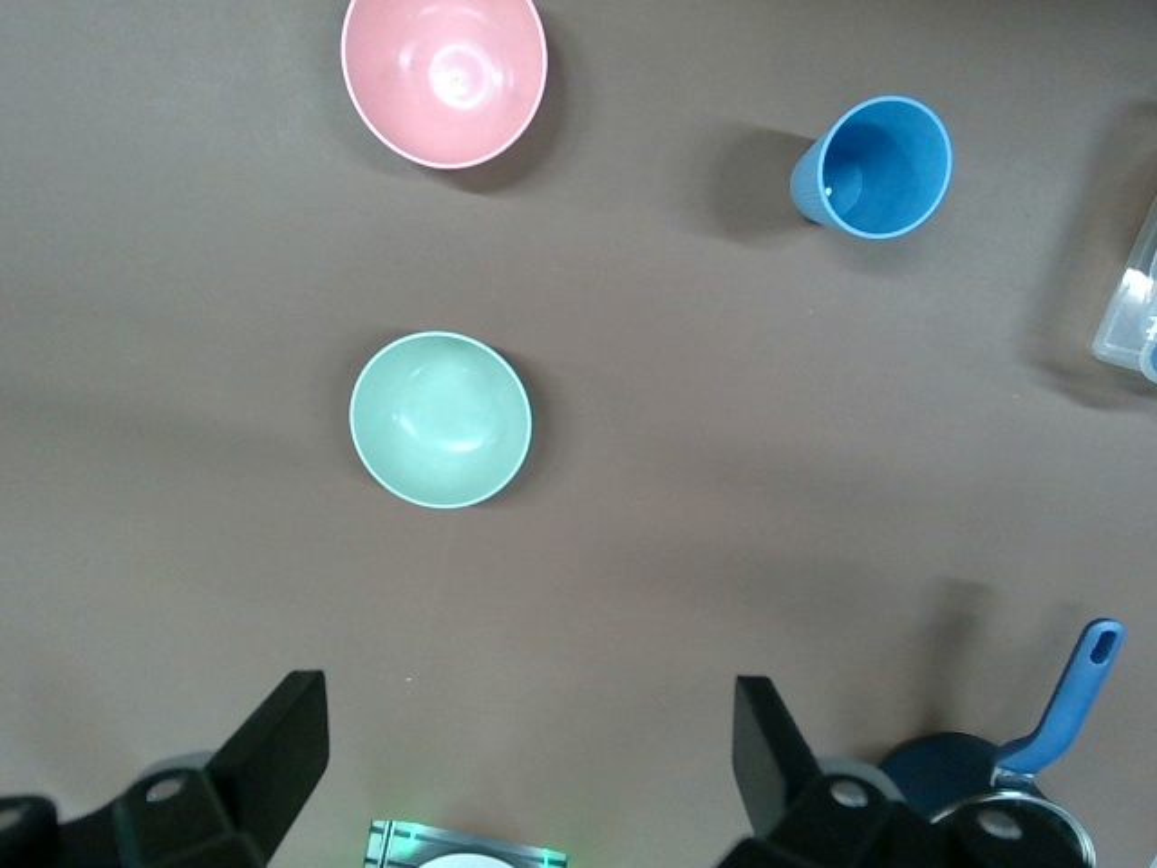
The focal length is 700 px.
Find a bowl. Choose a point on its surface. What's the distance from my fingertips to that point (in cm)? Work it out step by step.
Where the fingertips would meet: at (536, 691), depth: about 16.4 cm
Bowl: at (447, 73), depth: about 49.9 cm
Forward = object depth - fingertip depth = 49.9 - 16.4 = 33.5 cm
Right of the fingertips: about -8.6 cm
Down from the fingertips: about -32.1 cm
Total distance = sqrt(forward^2 + right^2 + down^2) = sqrt(33.5^2 + (-8.6)^2 + (-32.1)^2) = 47.2 cm
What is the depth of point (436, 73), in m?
0.498
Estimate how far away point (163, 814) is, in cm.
9.9
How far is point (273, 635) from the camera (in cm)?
62.8
